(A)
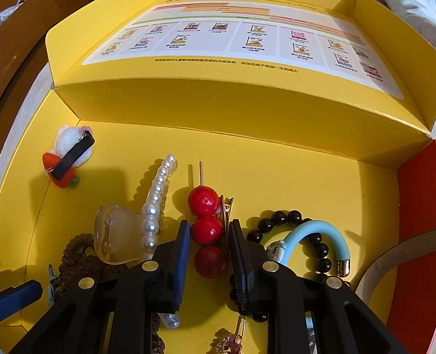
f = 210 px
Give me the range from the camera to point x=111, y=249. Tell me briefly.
10.3 cm from the camera.
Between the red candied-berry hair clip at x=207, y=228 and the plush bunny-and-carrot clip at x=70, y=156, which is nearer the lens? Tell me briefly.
That's the red candied-berry hair clip.
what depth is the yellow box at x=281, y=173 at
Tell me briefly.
14.5 cm.
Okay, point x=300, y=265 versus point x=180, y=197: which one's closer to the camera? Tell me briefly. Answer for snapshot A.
Point x=300, y=265 is in front.
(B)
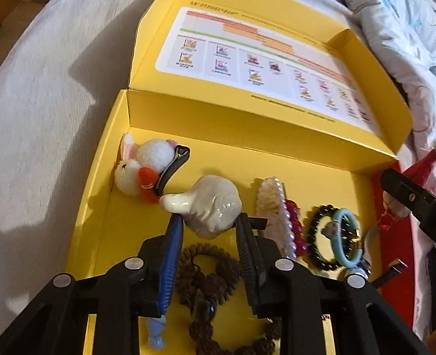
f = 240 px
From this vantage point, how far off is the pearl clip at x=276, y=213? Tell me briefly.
Approximately 20.2 cm.
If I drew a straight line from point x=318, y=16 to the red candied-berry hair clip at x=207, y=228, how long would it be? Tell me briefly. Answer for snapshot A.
Estimated: 27.0 cm.
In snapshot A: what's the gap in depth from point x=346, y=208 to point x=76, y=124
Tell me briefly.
Depth difference is 5.8 cm.
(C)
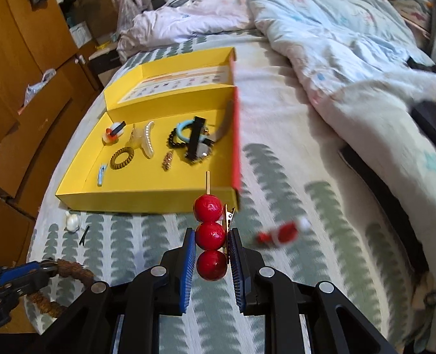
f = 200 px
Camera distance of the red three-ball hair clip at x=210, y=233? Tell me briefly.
Around 11.5 cm.
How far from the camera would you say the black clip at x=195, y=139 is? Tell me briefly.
Depth: 30.4 cm.
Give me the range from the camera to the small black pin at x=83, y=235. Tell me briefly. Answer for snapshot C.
28.9 cm or so.
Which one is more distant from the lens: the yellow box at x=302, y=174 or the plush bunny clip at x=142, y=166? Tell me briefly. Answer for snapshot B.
The yellow box.
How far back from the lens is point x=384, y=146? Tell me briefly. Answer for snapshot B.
Maybe 24.9 cm.
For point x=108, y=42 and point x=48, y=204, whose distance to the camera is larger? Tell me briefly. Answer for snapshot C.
Point x=108, y=42 lies farther out.
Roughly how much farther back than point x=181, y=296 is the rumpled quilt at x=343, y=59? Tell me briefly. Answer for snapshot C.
The rumpled quilt at x=343, y=59 sits 28.6 cm further back.
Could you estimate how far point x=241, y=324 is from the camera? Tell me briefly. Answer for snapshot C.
Its depth is about 19.0 cm.
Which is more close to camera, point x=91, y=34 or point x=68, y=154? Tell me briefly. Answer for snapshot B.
Point x=68, y=154 sits closer.
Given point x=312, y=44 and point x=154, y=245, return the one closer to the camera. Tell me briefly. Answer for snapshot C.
The closer one is point x=154, y=245.
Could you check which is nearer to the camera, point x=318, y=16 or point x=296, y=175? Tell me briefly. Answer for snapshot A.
Looks like point x=296, y=175.
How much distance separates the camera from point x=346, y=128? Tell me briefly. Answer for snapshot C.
28.3 cm or so.
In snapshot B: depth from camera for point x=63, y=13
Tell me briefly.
Depth: 24.1 cm.
